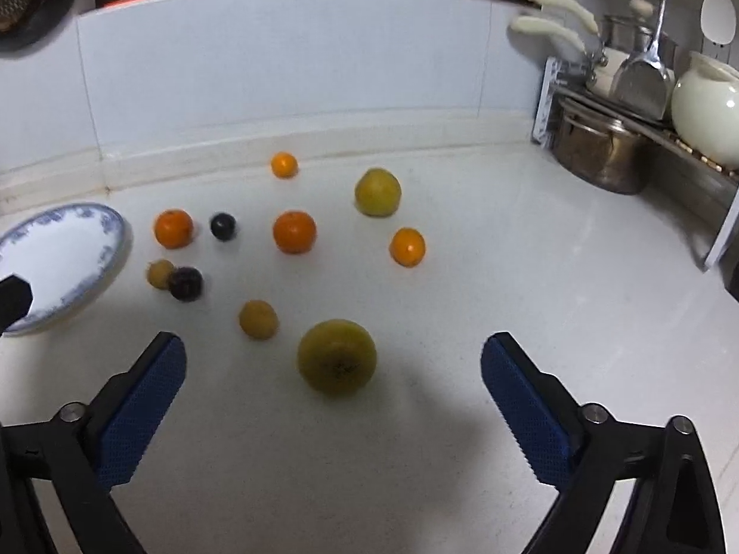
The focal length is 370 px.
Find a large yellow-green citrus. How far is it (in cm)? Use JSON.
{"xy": [337, 356], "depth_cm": 20.2}
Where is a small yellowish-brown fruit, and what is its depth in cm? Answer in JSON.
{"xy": [160, 274], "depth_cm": 28.6}
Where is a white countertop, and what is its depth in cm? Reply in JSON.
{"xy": [448, 412], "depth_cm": 20.4}
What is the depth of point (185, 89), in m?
0.422
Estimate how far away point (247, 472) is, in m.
0.171
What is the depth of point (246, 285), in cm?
30.4
